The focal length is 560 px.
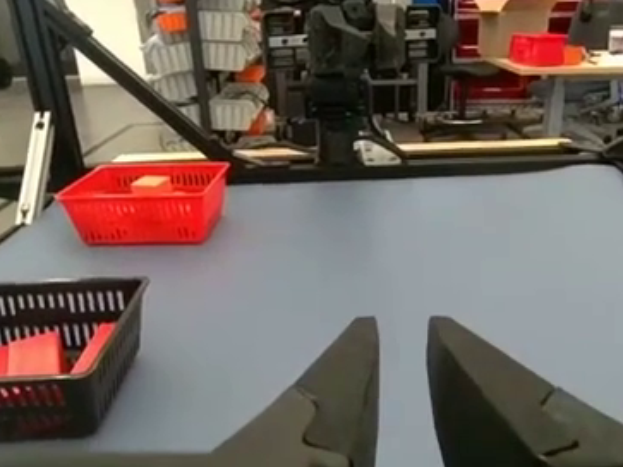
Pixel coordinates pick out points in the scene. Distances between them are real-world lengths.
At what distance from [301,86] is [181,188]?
7.78 inches

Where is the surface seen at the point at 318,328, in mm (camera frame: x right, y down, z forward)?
(6, 71, 412)

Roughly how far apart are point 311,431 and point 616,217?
24.21 inches

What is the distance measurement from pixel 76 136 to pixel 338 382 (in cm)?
74.8

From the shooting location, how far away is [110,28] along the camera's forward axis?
14.485 ft

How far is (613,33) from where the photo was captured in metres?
2.44

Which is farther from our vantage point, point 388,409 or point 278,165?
point 278,165

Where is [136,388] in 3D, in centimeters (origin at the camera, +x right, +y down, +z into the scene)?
(-11.2, 10.0, 36.0)

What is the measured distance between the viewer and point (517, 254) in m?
0.51

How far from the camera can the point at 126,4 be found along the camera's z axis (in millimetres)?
4359

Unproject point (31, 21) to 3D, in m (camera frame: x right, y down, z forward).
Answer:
(-0.328, -0.249, 0.672)

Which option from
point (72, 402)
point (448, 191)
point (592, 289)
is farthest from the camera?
point (448, 191)

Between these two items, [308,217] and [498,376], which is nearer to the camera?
[498,376]

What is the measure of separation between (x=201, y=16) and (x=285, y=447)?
2826mm

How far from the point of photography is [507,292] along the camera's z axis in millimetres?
443

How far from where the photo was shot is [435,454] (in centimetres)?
29.1

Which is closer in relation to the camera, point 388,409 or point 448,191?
point 388,409

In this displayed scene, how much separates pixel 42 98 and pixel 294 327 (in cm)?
49.2

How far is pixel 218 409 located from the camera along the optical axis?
1.106 feet

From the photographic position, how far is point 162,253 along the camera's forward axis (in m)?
0.55

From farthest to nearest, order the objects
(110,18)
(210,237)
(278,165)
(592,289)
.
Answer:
1. (110,18)
2. (278,165)
3. (210,237)
4. (592,289)

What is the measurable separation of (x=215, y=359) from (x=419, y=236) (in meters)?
0.26

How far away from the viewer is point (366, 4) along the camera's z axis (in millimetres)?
551
